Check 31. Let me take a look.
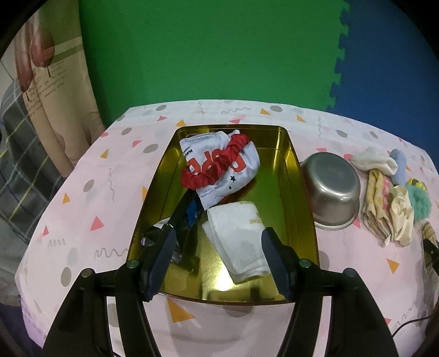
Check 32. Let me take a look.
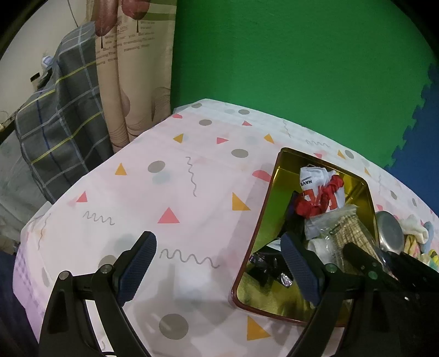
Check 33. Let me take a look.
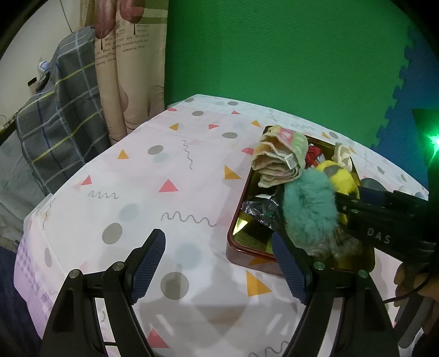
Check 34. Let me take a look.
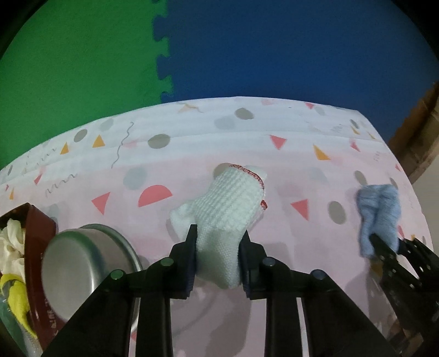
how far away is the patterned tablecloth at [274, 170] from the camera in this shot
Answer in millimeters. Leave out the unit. 200
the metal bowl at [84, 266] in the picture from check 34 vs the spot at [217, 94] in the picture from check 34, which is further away spot at [217, 94] in the picture from check 34
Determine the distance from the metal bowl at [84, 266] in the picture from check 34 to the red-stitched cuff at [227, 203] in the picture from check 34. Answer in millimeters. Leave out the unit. 122
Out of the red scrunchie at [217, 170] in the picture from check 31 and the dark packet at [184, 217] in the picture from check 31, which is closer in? dark packet
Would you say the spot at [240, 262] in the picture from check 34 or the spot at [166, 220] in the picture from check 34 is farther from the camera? spot at [166, 220] in the picture from check 34
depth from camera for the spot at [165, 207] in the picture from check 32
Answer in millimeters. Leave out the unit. 226
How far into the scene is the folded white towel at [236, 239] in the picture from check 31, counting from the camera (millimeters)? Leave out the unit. 156
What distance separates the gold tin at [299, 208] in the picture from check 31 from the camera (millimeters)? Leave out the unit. 175
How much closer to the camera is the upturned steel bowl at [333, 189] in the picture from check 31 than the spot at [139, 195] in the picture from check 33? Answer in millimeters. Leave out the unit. 58
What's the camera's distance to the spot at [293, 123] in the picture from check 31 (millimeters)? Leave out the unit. 328
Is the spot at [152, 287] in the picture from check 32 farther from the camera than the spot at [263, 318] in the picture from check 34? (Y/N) Y.
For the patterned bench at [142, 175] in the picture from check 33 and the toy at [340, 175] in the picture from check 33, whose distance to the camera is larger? patterned bench
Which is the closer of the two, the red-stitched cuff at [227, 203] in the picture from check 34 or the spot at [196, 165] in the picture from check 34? red-stitched cuff at [227, 203] in the picture from check 34
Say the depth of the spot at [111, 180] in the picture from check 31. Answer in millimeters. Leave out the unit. 264
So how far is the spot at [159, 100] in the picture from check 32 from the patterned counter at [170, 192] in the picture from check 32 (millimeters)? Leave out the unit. 393
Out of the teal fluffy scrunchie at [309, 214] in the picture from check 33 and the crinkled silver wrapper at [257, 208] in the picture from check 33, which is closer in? teal fluffy scrunchie
